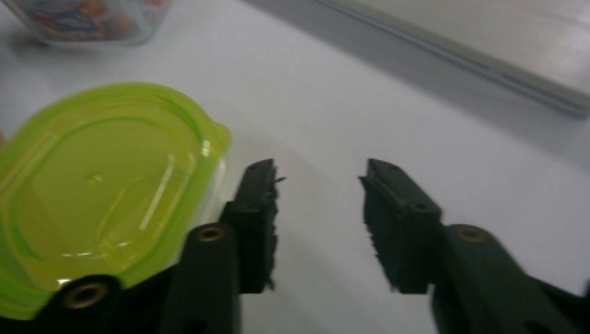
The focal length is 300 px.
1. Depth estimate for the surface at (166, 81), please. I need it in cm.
Somewhere near 24.1 cm.
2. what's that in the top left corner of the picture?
it's a clear plastic container with some colorful stuff inside.
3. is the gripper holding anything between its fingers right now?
no, there's nothing between the fingers.
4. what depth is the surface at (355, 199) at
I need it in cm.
I'd say 17.5 cm.
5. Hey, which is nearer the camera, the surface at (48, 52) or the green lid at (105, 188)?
Should be the green lid at (105, 188).
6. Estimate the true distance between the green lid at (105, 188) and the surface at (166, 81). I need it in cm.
Looks like 13.2 cm.
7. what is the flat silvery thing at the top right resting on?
the white table surface
